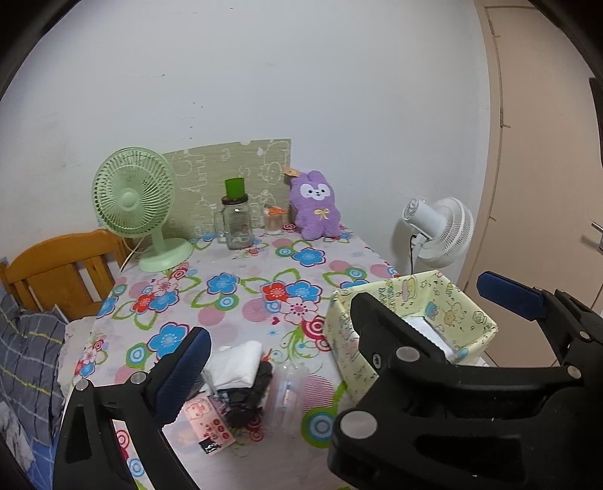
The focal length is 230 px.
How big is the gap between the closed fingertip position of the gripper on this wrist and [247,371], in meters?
0.153

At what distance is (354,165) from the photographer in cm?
74.9

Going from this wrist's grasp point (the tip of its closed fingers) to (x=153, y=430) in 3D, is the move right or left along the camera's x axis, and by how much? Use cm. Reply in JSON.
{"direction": "left", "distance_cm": 4.4}

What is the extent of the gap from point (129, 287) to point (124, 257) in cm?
22.0

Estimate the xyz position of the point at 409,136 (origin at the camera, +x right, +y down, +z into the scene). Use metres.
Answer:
(0.413, -0.496, 0.741)

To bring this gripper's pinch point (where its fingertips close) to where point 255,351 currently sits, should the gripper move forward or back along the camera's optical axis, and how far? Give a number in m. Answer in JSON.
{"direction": "forward", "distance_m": 0.139}

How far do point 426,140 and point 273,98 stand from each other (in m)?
0.632

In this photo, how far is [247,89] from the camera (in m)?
0.525

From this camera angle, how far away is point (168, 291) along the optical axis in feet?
1.493

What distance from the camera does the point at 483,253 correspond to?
1023mm

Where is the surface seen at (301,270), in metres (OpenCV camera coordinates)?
(-0.006, 0.016, 0.530)

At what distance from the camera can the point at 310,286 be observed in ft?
1.571

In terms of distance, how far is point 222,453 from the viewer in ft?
0.628

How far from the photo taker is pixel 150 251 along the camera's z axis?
0.570 meters

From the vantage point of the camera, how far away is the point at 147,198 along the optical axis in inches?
15.87

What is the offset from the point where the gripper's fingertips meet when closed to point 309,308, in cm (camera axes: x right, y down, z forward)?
(1.0, 4.7, 29.0)

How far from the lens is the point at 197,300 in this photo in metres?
0.434

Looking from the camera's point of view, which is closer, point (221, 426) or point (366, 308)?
point (366, 308)

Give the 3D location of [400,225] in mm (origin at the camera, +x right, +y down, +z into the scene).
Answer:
(418, -164, 941)

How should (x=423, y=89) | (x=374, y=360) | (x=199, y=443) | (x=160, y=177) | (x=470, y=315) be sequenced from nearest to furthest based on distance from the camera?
1. (x=374, y=360)
2. (x=199, y=443)
3. (x=470, y=315)
4. (x=160, y=177)
5. (x=423, y=89)

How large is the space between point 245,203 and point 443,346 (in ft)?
1.793

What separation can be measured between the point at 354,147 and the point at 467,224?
1.582 ft

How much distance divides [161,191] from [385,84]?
0.798 metres

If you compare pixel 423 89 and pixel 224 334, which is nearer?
pixel 224 334

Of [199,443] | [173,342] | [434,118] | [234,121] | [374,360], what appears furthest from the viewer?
[434,118]

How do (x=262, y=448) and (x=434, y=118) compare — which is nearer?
(x=262, y=448)

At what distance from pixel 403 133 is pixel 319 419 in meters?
0.920
